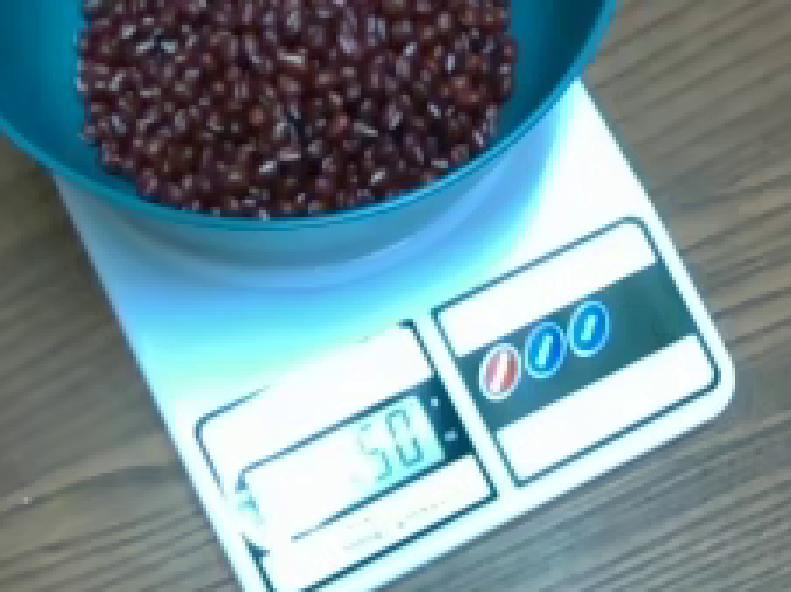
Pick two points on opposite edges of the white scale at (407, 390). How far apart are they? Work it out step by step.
Physical span ≈ 15.2 cm
Edges: (161, 415), (646, 195)
Apparent span = sqrt((646 - 161)^2 + (415 - 195)^2) = 533 px
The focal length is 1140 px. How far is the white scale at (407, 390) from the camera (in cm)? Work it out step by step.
Distance from the camera = focal length * physical span / apparent span = 1140 * 15.2 / 533 = 32.5 cm
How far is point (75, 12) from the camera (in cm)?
31.4
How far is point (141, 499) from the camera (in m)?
0.328
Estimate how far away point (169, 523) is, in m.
0.326
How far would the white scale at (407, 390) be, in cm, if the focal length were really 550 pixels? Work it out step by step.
Distance from the camera = focal length * physical span / apparent span = 550 * 15.2 / 533 = 15.7 cm
